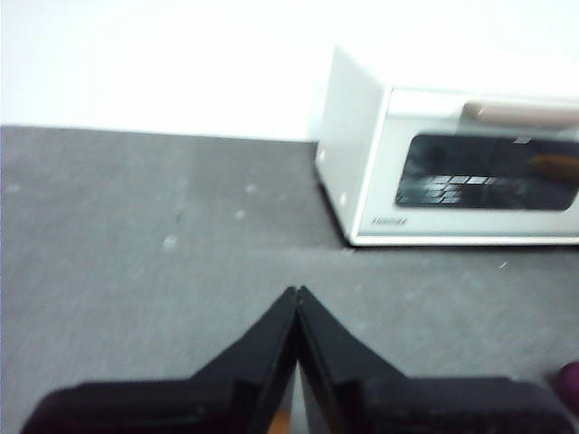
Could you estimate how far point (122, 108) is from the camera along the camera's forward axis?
2.358 feet

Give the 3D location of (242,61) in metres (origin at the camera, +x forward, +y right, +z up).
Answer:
(0.700, -0.092, 0.267)

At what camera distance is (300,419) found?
0.296 m

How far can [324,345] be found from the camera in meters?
0.091

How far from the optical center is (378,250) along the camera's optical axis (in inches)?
19.40

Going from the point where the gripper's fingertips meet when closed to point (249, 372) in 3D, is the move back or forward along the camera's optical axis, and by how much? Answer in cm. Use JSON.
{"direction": "back", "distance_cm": 4.2}

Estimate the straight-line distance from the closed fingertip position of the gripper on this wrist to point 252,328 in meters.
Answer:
0.026

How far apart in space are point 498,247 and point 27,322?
516mm

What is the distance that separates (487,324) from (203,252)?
300 mm

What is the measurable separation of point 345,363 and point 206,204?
1.567 feet

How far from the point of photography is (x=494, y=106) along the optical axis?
0.383 meters

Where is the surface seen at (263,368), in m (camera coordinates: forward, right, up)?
(0.082, -0.006, -0.030)

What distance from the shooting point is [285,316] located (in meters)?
0.106

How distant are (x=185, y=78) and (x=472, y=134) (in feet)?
1.616

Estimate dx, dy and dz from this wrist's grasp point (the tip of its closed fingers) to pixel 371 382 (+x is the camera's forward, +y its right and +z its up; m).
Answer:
(-0.066, 0.009, 0.007)

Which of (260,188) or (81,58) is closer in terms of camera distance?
(260,188)

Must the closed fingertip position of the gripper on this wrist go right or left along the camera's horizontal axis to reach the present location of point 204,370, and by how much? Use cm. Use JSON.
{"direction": "left", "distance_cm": 1.9}

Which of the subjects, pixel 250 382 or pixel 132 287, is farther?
pixel 132 287

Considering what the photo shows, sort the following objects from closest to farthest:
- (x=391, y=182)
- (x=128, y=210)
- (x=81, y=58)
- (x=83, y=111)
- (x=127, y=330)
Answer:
(x=127, y=330)
(x=391, y=182)
(x=128, y=210)
(x=81, y=58)
(x=83, y=111)

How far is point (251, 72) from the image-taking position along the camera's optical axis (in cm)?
71.3

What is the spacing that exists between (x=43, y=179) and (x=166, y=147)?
0.189 metres

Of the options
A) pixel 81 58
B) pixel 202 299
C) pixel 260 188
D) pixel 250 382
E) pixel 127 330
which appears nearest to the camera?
pixel 250 382

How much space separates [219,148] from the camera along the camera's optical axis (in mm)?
698

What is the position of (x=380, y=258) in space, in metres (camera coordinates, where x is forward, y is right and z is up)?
(0.479, 0.098, -0.047)

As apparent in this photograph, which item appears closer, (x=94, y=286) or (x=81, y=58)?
(x=94, y=286)

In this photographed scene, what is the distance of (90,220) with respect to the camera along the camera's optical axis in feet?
1.581

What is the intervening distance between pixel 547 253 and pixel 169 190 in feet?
1.636
